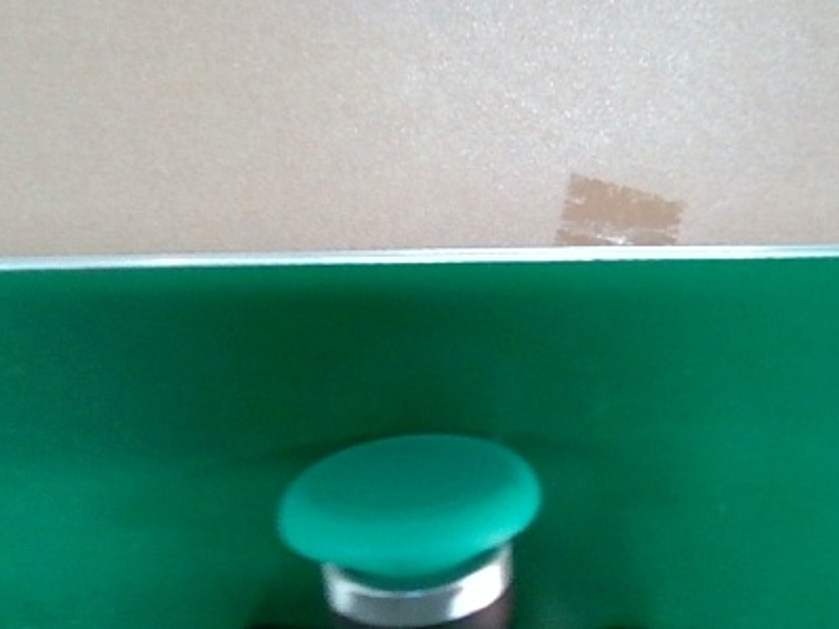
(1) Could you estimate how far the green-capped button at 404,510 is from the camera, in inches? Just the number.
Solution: 4.7
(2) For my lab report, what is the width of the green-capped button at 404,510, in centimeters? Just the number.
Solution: 3.8
